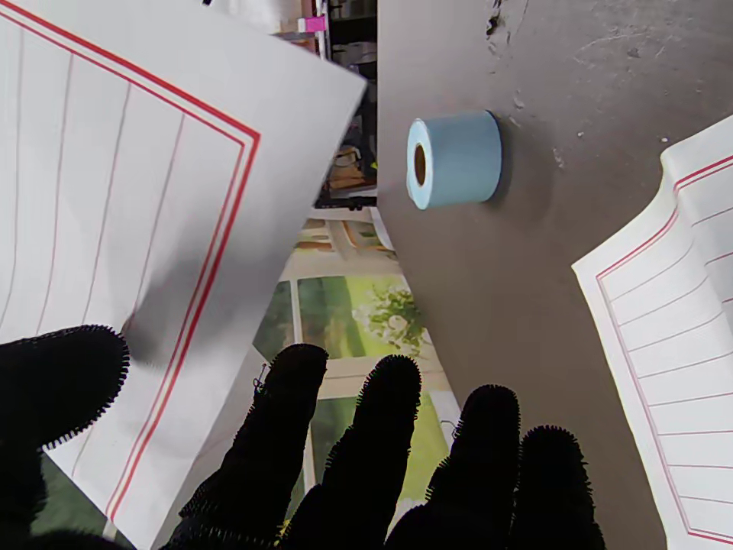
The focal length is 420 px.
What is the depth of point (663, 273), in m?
0.21
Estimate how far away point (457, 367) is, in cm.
54.5
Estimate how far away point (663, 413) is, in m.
0.22
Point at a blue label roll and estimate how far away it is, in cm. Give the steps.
Location: (453, 160)
Edge pixels: (406, 165), (502, 153)
Apparent span = √((502 − 406)² + (165 − 153)²) = 97 px
Actual span ≈ 9.3 cm
Distance = focal length × actual span ÷ apparent span = 420 × 9.3 ÷ 97 = 40.3 cm
